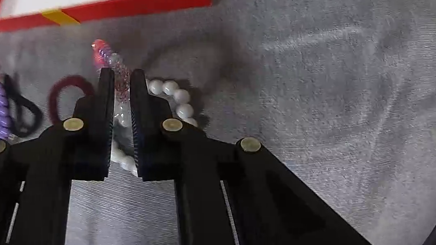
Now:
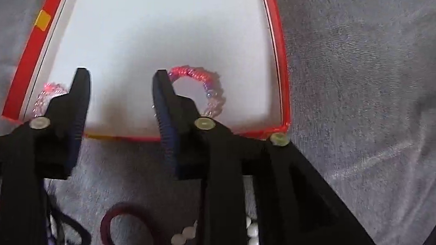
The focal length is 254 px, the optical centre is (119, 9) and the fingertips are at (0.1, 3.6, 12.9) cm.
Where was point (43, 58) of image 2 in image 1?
out of view
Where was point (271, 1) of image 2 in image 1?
out of view
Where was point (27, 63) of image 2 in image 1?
out of view
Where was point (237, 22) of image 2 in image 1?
out of view
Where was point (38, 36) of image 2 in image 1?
out of view
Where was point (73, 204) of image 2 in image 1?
[31, 86]
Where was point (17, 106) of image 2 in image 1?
out of view
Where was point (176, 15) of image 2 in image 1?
out of view
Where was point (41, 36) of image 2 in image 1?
out of view
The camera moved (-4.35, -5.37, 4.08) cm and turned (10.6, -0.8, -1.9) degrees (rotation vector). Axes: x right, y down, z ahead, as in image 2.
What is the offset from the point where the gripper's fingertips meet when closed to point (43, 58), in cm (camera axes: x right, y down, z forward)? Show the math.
Match in image 1: out of view, so can't triangulate
Depth ~ 30.6 cm
Right of the camera ~ -9.5 cm
Down from the camera ~ 6.2 cm
Offset = (right, down, depth) - fingertips = (-9.5, 6.2, 30.6) - (0.1, 3.6, 12.9) = (-9.6, 2.6, 17.7) cm
Between the fingers? no
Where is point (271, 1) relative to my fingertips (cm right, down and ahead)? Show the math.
Match in image 1: out of view, so can't triangulate
Depth ~ 17.5 cm
Right of the camera ~ 12.1 cm
Down from the camera ~ -0.6 cm
Offset = (right, down, depth) - fingertips = (12.1, -0.6, 17.5) - (0.1, 3.6, 12.9) = (12.0, -4.2, 4.6) cm
Between the fingers? no
